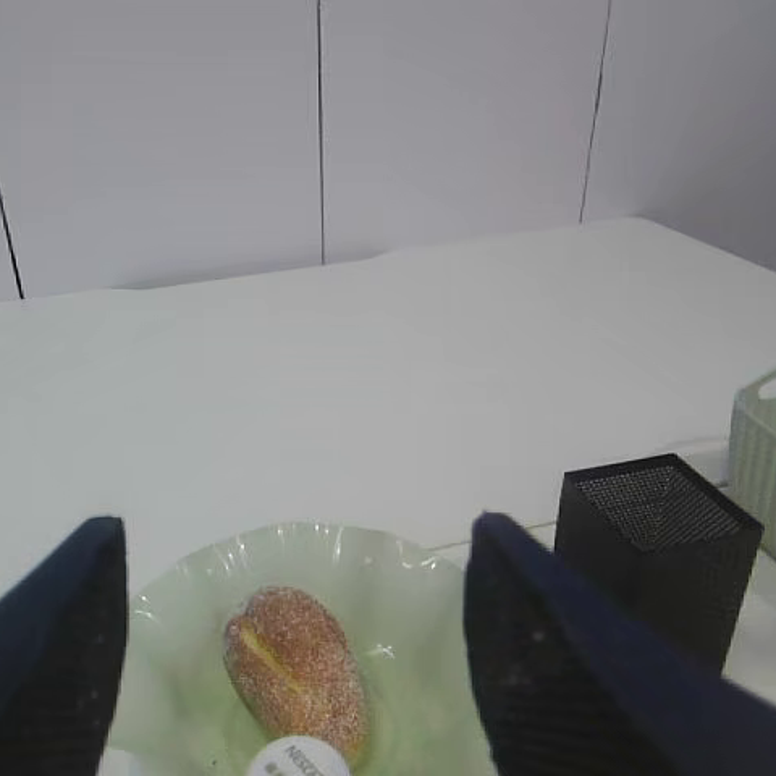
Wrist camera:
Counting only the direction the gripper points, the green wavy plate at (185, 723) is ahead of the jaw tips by 23.5 cm.
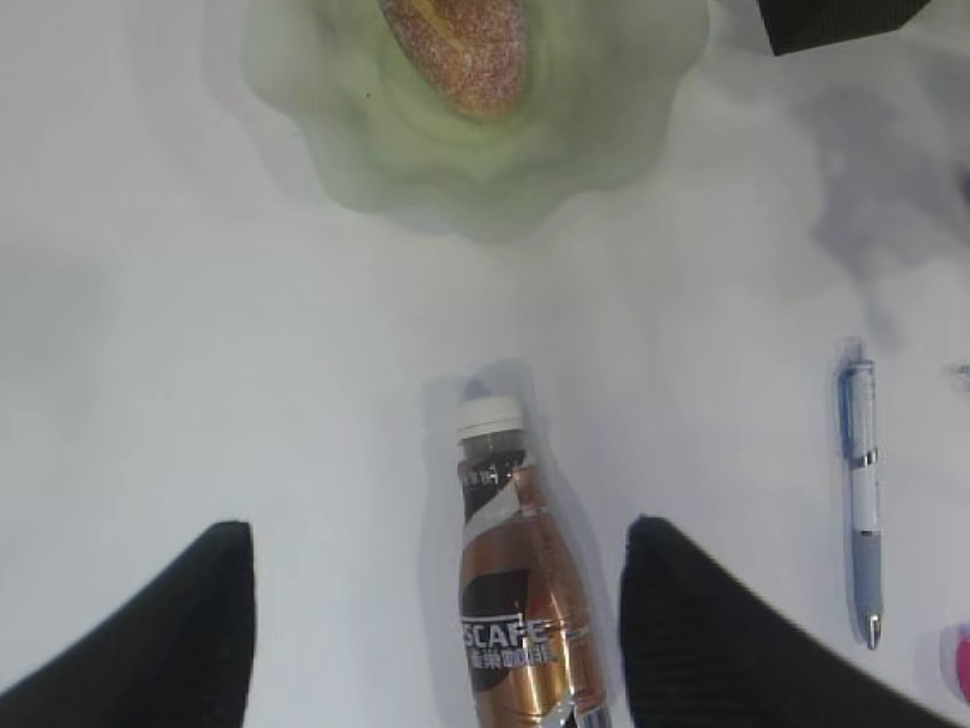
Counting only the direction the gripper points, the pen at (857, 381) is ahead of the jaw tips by 28.8 cm.
